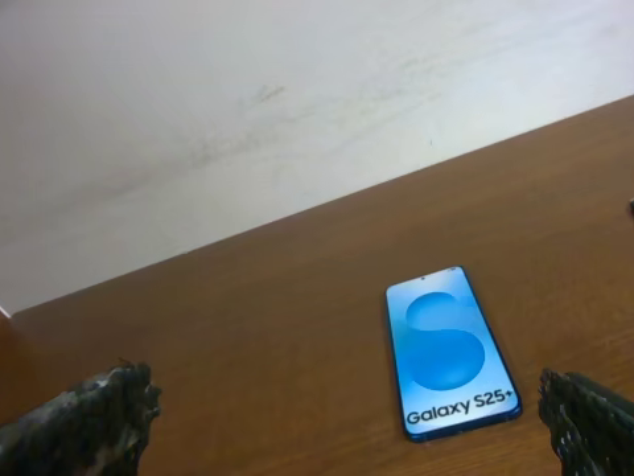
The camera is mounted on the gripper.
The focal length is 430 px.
lens-to-spot at 214,402 distance (m) ... 0.369
the spot at 201,366 depth from viewpoint (m) ... 0.419
distance the spot at 214,402 to the spot at 201,366 (m) ... 0.058
viewer distance to the spot at 431,259 (m) ... 0.422
the spot at 107,83 depth value (m) ... 0.566
shallower of the spot at 60,456 and the spot at 598,358 ... spot at 60,456
